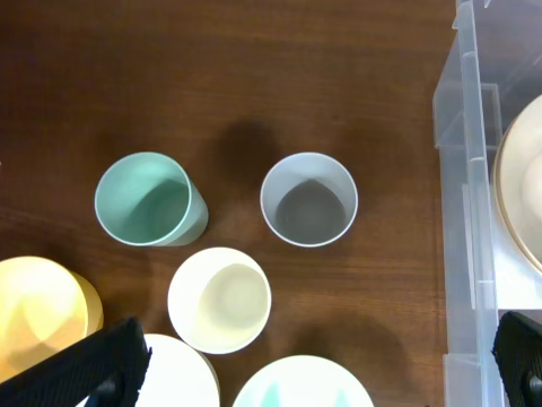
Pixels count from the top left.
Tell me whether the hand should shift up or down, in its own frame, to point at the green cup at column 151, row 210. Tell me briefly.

Move down.

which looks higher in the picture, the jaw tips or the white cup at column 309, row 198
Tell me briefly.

The white cup at column 309, row 198 is higher in the picture.

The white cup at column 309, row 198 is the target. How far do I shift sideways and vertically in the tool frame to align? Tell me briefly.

Move the gripper 1.5 cm left and 8.8 cm down.

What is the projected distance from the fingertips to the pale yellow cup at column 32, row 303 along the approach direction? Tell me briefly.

Looks like 19.8 cm.

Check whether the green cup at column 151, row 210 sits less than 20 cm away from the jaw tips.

No

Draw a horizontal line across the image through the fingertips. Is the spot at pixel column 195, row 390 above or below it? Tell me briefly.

The spot at pixel column 195, row 390 appears below the fingertips in the image.

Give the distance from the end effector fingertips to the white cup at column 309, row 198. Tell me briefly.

Roughly 28.4 cm.

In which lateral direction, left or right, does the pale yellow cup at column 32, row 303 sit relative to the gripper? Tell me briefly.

Left, judging by the image.

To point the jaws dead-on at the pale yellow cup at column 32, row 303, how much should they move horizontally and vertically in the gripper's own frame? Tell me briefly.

Shift 28.0 cm left and 16.6 cm down.

